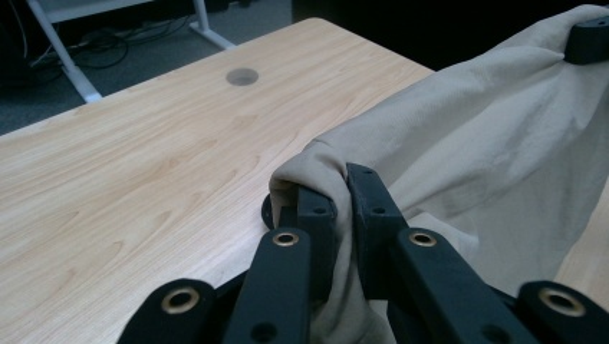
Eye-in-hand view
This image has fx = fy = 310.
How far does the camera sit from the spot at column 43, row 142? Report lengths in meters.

0.37 m

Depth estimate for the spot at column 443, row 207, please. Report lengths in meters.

0.14 m

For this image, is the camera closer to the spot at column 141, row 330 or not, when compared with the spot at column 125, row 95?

yes

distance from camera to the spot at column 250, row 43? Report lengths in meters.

0.56 m

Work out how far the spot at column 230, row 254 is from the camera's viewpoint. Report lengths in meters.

0.29 m

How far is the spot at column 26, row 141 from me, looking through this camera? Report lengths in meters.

0.37 m

